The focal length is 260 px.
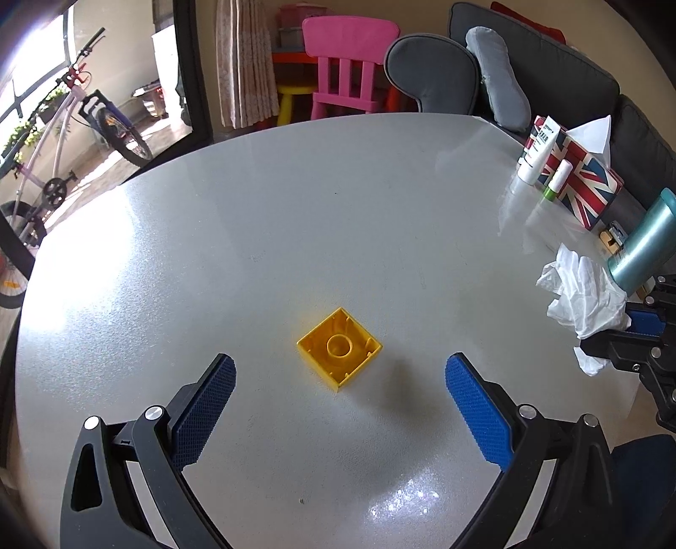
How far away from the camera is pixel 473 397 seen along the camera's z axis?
3.22 inches

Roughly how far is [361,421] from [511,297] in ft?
0.490

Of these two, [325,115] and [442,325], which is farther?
[325,115]

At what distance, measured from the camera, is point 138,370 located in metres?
0.129

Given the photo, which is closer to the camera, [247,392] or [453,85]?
[247,392]

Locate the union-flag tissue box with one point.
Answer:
(585, 186)

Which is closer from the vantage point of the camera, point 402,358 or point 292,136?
point 402,358

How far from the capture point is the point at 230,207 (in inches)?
8.36

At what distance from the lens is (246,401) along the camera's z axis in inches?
5.09

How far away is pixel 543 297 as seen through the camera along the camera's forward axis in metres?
0.179

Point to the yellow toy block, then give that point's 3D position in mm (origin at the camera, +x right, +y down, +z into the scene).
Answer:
[339,346], at (-1, 31, 132)

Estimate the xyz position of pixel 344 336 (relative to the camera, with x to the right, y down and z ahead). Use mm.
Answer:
(1, 26, 131)

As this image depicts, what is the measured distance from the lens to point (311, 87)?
90.8cm

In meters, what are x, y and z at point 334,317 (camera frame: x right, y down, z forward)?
(-0.004, 0.017, 0.137)

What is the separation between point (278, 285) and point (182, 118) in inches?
75.61

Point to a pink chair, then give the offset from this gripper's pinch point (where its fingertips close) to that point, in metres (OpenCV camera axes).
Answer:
[347, 72], offset (0.020, -0.850, 0.611)

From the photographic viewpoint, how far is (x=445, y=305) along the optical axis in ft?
0.558

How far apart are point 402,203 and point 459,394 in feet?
0.585

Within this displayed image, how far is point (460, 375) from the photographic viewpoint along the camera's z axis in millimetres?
94

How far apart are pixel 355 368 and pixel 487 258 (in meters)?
0.152

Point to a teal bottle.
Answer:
(644, 245)
